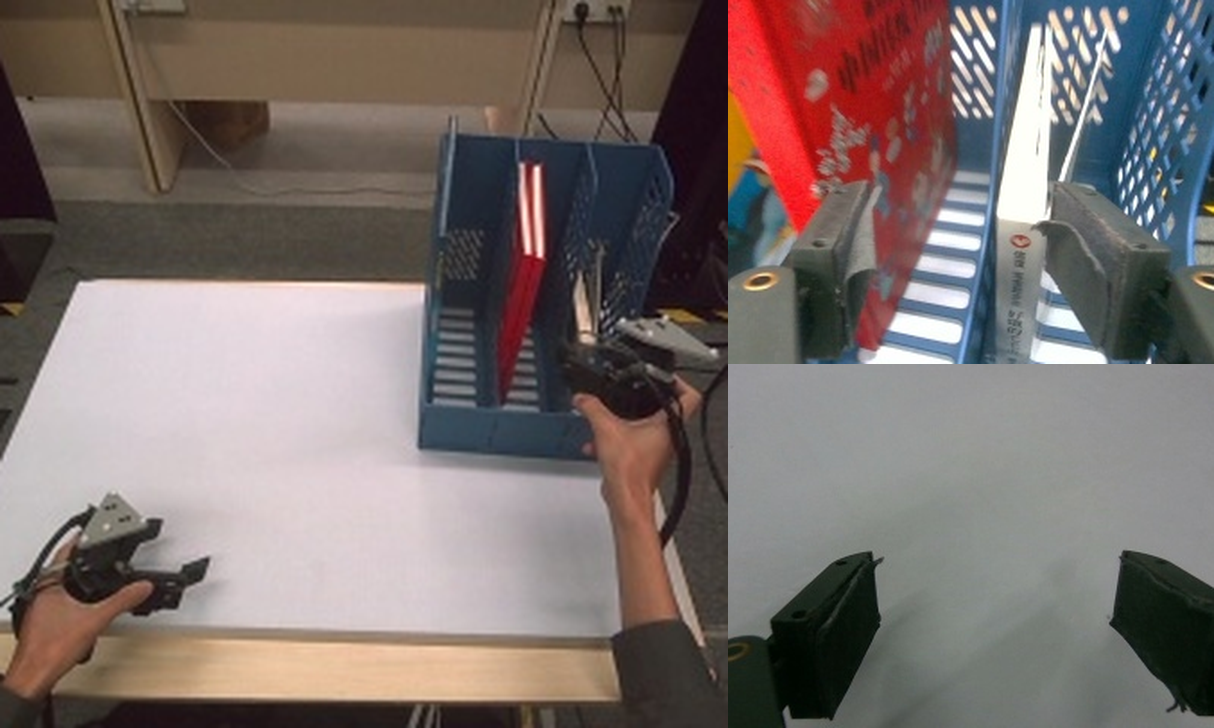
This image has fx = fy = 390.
Which is the more distant of the red book at pixel [859, 83] and point [1144, 316]?
=> The red book at pixel [859, 83]
Point [1155, 86] closer than point [1100, 224]?
=> No
Range to point [1137, 171] (cm)? Round it.
=> 26 centimeters
what is distance of point [933, 210] to the camera
[cm] Round it.
=> 29 centimeters
Roughly how far is the red book at pixel [859, 83] from point [1144, 316] in the actual scene (cm)? Round it.
=> 13 centimeters
Can you tell how far point [859, 142] is from the camera (cm)? Round it.
=> 17 centimeters
How far is point [1121, 329] from where the picture was taken (cm)? Round it.
=> 8 centimeters
